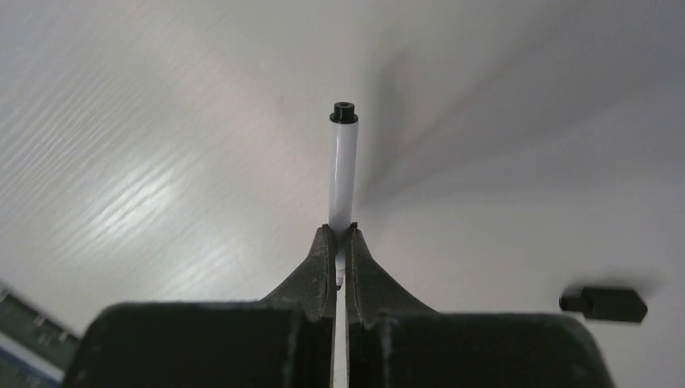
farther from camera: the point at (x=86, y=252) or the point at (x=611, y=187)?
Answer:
The point at (x=86, y=252).
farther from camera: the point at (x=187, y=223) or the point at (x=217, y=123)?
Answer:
The point at (x=187, y=223).
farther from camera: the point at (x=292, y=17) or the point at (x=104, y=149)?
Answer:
The point at (x=104, y=149).
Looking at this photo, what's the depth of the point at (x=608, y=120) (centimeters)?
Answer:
12.9 centimetres.
